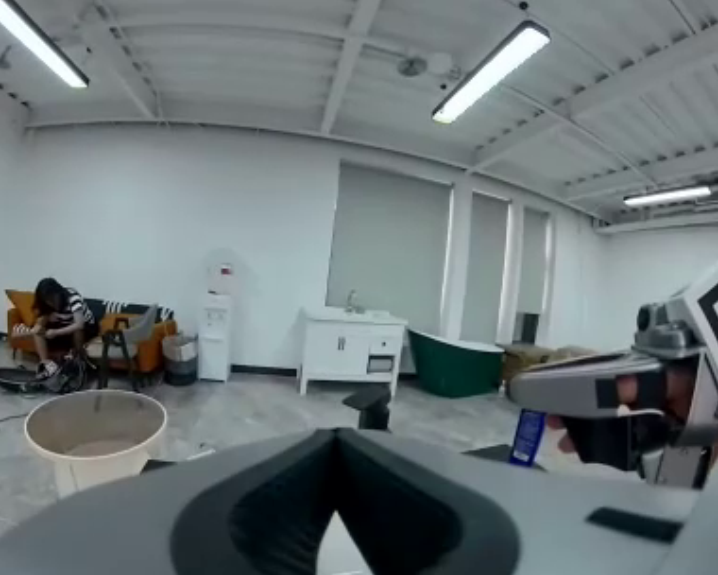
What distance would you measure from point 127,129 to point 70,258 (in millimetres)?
1569

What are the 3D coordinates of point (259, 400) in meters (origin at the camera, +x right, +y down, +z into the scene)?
(-0.844, 0.976, 2.259)

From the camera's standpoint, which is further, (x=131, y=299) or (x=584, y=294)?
(x=584, y=294)

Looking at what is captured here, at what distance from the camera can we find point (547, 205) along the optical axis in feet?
12.734

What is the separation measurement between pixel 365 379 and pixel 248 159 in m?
2.589

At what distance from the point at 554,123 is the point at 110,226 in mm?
4458

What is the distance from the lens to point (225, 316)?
247.9 cm

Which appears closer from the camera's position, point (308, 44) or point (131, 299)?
point (308, 44)

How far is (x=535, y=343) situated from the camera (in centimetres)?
410.9

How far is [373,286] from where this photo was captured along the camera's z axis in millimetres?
3283

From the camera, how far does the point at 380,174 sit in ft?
10.653

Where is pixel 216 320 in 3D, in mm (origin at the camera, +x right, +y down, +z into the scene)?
(-1329, 310, 2451)

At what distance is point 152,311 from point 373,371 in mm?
2039

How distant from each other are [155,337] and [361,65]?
113.02 inches

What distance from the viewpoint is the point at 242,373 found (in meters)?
2.787

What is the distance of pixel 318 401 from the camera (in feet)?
7.889

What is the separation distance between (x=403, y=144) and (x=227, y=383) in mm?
3117

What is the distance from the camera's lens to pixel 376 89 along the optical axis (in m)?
2.258

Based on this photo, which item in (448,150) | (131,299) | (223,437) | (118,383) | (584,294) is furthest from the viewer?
(584,294)

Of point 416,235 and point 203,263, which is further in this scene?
point 416,235

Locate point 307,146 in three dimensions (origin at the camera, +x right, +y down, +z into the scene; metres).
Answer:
(-0.551, -1.560, 2.926)

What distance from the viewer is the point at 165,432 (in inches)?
36.54

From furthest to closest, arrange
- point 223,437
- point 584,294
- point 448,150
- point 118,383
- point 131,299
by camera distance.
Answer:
point 584,294, point 448,150, point 131,299, point 118,383, point 223,437
